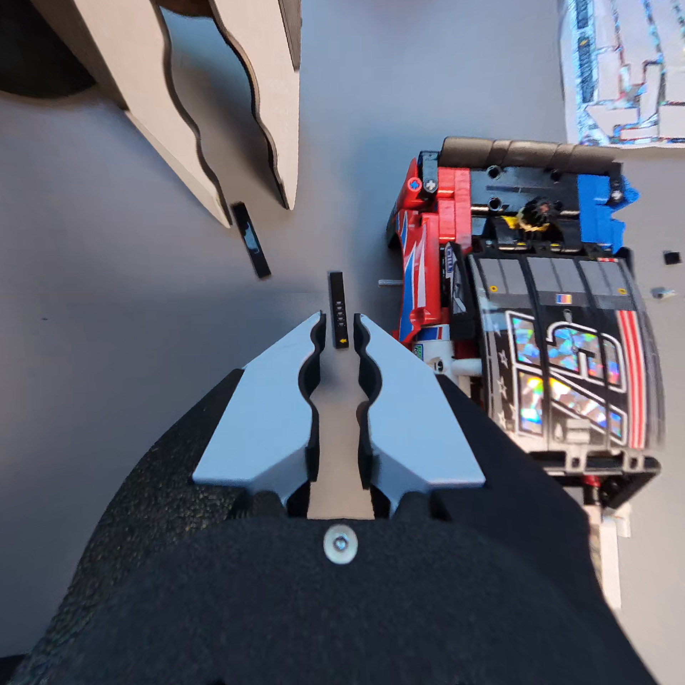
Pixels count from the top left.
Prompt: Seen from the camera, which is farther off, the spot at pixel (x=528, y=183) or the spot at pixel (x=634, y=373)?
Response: spot at pixel (x=528, y=183)

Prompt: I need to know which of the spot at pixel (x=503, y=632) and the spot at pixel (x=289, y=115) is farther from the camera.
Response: spot at pixel (x=289, y=115)

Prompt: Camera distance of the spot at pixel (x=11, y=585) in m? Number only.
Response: 0.156

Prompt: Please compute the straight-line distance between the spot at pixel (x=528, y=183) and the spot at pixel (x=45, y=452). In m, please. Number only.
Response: 0.299

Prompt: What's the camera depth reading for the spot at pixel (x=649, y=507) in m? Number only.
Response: 0.180

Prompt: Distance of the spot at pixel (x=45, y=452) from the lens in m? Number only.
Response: 0.164

